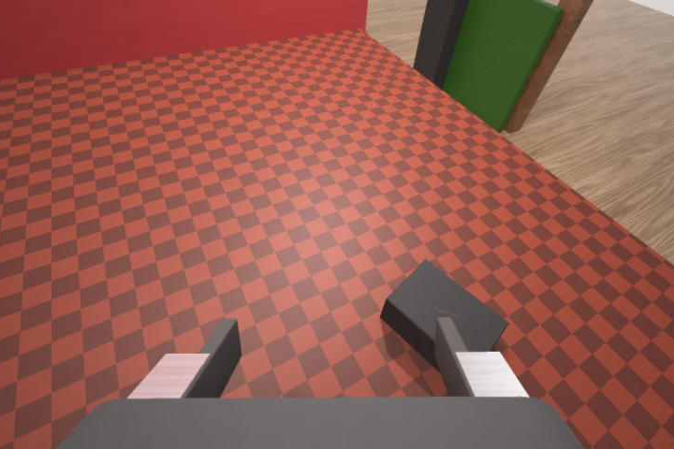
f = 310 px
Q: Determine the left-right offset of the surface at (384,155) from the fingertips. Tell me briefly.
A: Maybe 3.8 cm right.
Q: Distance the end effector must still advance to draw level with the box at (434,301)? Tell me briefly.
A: 5.4 cm or so.
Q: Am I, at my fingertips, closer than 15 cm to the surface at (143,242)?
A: no
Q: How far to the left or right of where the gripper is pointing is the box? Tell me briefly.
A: Approximately 5.9 cm right.
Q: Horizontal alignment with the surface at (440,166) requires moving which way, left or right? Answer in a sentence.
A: It's right for the surface at (440,166).
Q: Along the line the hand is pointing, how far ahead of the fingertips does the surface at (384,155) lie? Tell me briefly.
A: Roughly 22.1 cm.
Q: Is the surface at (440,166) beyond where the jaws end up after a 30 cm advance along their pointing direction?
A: no
